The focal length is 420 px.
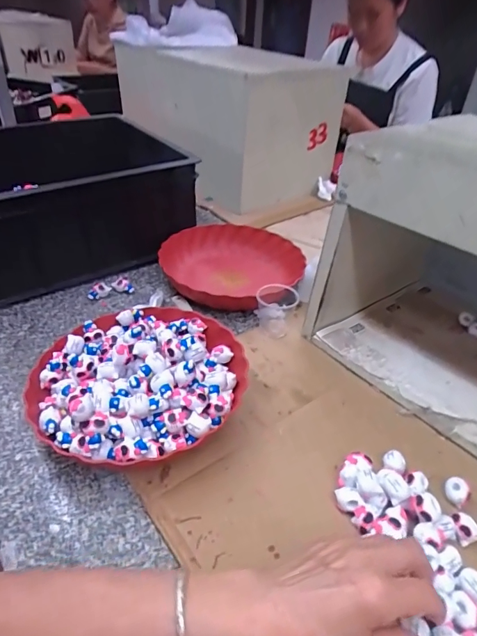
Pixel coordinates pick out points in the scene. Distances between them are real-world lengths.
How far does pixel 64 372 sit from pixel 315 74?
74.8cm

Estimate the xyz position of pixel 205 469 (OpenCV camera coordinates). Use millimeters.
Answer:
(-35, 160, 440)

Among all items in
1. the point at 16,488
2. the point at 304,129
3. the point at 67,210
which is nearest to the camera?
the point at 16,488

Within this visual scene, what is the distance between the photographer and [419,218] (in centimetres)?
42.6

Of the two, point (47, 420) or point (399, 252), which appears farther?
point (399, 252)

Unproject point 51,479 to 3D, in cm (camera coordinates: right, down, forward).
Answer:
(-19.4, 16.8, 43.1)

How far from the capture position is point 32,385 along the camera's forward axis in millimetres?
474

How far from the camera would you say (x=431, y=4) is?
3.446 ft

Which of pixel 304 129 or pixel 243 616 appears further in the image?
pixel 304 129

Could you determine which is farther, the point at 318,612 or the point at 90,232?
the point at 90,232

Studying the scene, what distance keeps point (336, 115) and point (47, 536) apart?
933 millimetres

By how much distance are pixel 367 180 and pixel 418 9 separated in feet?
3.067

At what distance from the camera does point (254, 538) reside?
1.260 ft

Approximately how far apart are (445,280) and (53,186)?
65.0 cm

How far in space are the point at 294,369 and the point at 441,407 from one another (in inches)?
7.31

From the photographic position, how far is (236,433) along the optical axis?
478 millimetres

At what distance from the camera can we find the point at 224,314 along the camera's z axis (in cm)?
66.2

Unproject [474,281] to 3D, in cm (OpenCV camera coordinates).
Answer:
(40.2, -6.2, 70.9)

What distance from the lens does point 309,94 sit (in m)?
0.858

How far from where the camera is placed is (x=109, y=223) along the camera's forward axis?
697 millimetres

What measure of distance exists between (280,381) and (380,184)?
0.267 m

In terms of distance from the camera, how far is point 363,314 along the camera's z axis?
0.652 m

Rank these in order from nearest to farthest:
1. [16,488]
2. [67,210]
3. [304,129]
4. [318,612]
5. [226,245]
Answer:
1. [318,612]
2. [16,488]
3. [67,210]
4. [226,245]
5. [304,129]
